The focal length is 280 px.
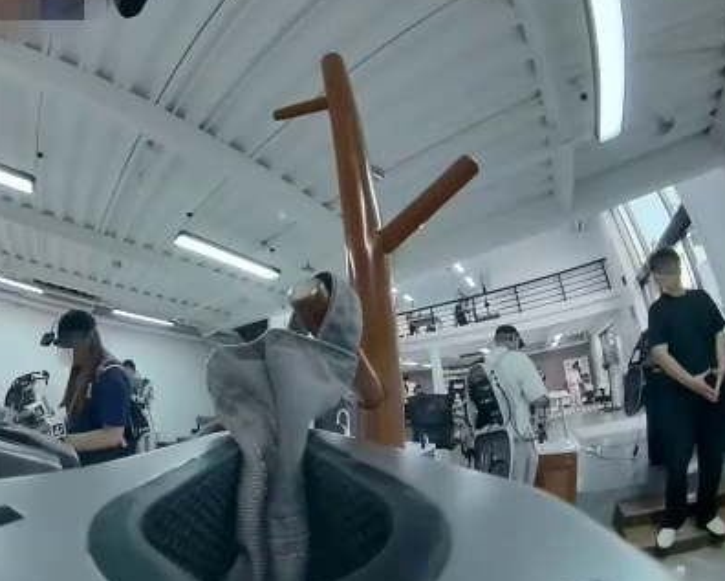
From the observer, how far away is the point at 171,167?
1.664 meters

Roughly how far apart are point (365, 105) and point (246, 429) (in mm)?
1896

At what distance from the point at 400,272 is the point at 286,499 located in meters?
3.391

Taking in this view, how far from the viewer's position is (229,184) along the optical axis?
1.976 meters

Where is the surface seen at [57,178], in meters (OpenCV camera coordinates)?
(-2.496, -1.011, 1.338)

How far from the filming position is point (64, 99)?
863 mm

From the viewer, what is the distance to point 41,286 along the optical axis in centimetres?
248.2

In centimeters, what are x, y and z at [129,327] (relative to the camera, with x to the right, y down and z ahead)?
(-376.9, 62.1, 345.8)

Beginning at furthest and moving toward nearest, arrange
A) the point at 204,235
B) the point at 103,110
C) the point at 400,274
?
the point at 400,274, the point at 204,235, the point at 103,110

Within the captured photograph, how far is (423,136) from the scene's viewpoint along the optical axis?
1854 mm

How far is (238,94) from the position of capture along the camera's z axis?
4.302 ft

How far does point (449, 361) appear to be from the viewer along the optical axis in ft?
18.994

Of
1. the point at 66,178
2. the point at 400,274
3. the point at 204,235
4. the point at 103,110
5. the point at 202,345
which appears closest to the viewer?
the point at 103,110

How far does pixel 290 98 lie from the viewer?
4.661ft

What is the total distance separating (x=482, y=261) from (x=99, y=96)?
18.705 ft

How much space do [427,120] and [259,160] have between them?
120.5 cm

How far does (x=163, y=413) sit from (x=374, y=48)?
5195 millimetres

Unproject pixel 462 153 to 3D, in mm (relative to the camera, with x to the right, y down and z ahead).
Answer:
(790, -1020, 2023)

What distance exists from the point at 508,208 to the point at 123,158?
3.435 meters

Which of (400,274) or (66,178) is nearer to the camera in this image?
(66,178)

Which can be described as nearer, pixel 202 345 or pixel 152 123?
pixel 152 123

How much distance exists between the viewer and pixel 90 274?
2.886 m
